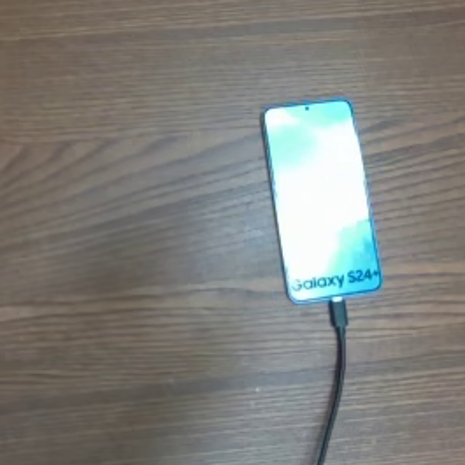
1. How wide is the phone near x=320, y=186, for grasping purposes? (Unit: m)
0.08 meters.
